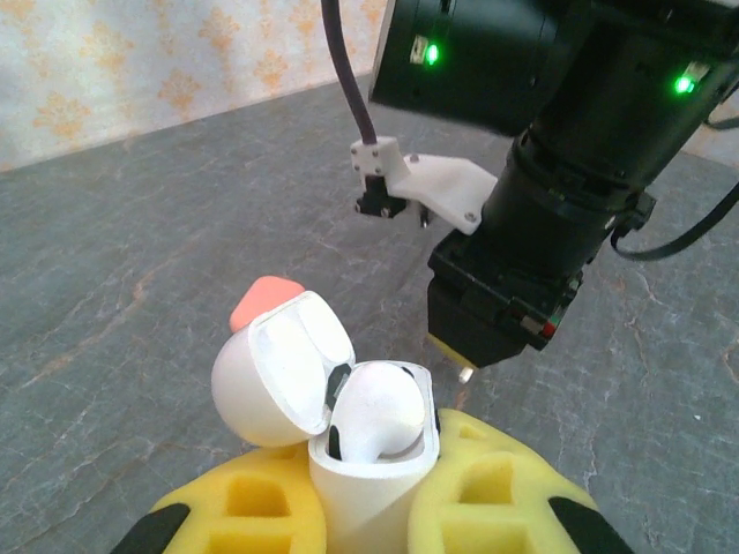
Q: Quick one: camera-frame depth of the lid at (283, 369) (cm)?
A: 7.2 centimeters
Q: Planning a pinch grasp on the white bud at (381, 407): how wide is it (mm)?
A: 15 millimeters
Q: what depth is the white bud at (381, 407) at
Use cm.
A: 7.1 centimeters
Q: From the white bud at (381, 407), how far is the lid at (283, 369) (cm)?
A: 1.7 centimeters
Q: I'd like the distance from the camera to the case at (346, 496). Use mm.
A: 65 millimeters
